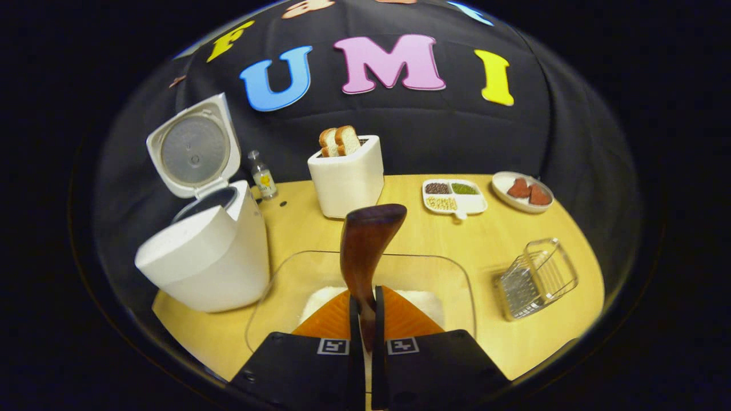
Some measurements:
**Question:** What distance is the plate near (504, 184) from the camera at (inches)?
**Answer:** 17.0 in from the camera.

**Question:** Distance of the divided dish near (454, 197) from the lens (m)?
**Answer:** Depth: 0.419 m.

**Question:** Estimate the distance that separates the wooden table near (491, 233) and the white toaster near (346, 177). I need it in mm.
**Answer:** That's roughly 322 mm.

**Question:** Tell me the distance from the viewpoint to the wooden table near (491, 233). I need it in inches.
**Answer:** 12.1 in or so.

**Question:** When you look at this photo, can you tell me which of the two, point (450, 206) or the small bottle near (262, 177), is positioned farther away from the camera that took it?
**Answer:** That's the small bottle near (262, 177).

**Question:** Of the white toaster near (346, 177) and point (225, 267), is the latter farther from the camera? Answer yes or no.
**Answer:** No

